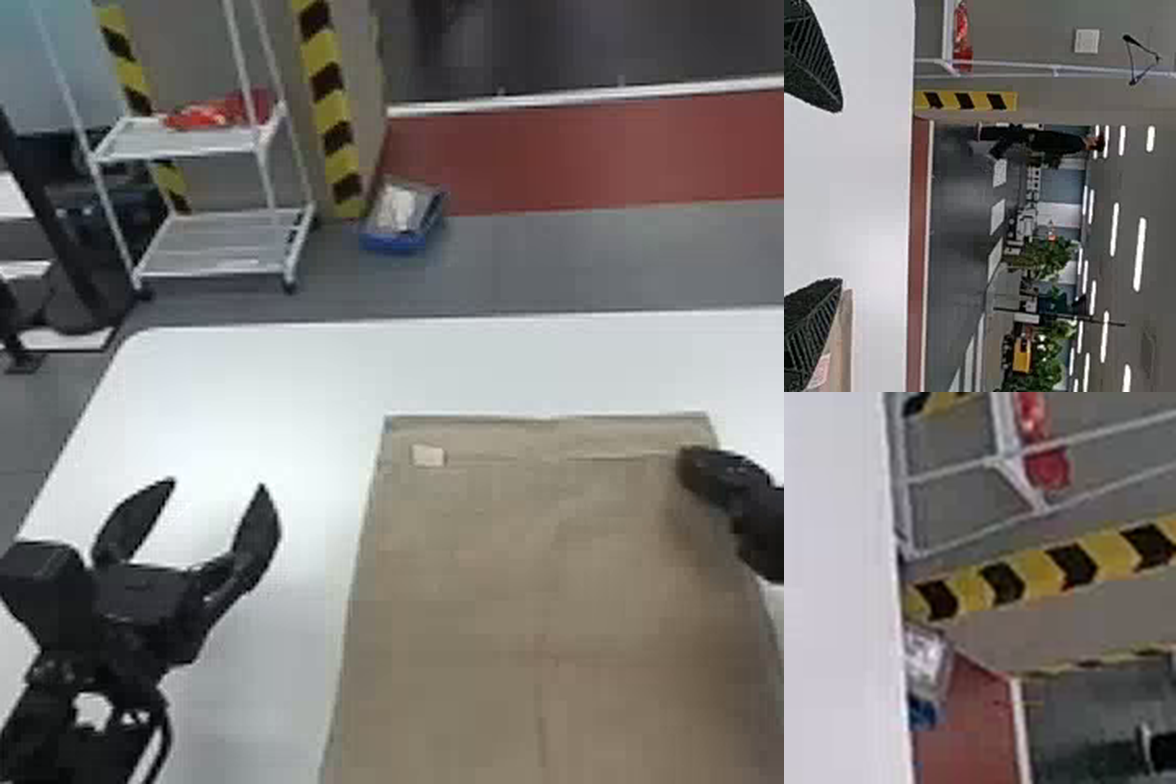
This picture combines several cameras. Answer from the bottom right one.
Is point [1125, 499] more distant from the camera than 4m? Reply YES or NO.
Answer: NO
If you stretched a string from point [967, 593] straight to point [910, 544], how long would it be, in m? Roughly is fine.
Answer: Straight line: 0.21m.
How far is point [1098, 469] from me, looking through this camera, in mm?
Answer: I'd say 2219mm.
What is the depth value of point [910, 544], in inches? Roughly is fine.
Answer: Close to 90in.
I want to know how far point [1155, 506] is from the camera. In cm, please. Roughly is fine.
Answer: Depth: 211cm.
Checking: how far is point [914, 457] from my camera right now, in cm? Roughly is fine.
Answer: It's 244cm away.
